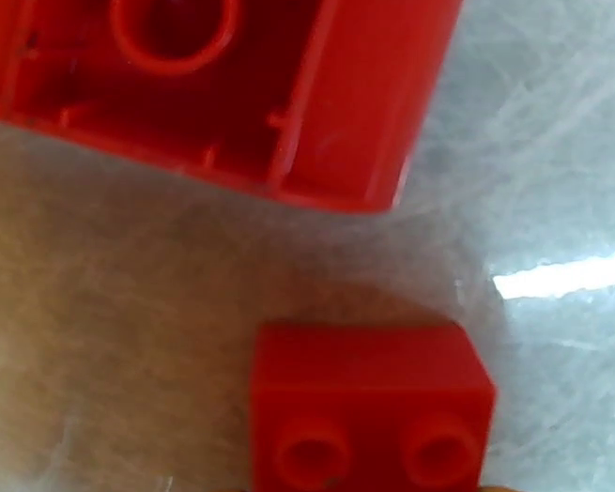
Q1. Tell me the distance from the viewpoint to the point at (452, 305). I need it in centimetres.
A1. Approx. 9.4 centimetres.

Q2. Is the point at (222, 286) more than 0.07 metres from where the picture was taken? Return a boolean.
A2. True

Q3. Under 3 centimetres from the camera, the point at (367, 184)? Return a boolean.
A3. False

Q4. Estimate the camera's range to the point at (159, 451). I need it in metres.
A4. Approx. 0.102 metres.

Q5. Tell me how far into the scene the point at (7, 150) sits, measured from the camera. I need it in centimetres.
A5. Approx. 8.5 centimetres.

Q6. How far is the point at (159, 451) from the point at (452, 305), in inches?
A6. Approx. 2.1 inches.

